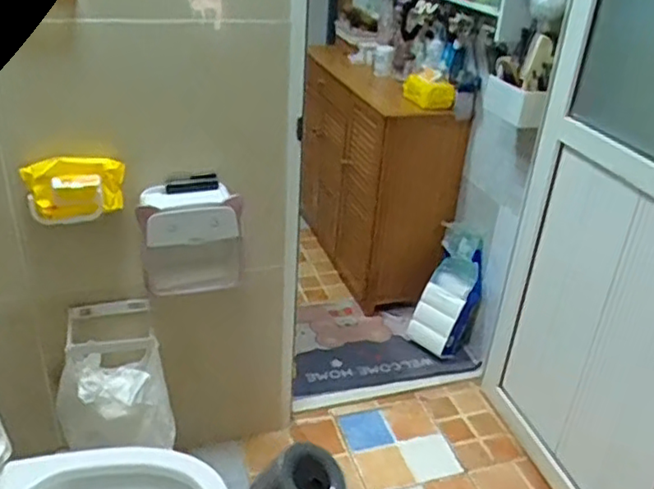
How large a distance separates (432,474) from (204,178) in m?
0.981

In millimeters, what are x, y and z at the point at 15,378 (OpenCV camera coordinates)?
(-715, 308, 1452)

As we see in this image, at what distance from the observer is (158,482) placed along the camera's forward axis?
123.5cm

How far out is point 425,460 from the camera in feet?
5.600

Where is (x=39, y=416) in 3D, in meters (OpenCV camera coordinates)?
(-0.674, 0.404, 1.486)

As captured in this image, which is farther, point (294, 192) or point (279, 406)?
point (279, 406)

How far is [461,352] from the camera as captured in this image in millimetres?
2045

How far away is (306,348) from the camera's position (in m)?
2.052

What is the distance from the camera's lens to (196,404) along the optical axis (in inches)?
63.24

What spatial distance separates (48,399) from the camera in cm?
147.5

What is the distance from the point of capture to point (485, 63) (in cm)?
197.1

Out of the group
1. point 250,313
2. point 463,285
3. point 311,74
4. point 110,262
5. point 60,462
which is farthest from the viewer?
point 311,74

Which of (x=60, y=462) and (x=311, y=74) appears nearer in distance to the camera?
(x=60, y=462)

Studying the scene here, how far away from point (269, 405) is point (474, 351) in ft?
2.379

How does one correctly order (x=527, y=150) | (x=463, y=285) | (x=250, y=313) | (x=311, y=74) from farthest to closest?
1. (x=311, y=74)
2. (x=463, y=285)
3. (x=527, y=150)
4. (x=250, y=313)

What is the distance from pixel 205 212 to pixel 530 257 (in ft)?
3.324

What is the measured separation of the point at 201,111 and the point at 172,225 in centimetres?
30.4

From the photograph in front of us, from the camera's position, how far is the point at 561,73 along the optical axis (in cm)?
150.9

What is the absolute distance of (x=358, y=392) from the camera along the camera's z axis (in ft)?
6.205

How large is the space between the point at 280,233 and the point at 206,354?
365 mm

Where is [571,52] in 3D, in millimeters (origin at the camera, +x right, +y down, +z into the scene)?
(547, -429, 1415)

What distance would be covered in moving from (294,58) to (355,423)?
1.015 m

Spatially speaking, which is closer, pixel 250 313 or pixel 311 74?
pixel 250 313
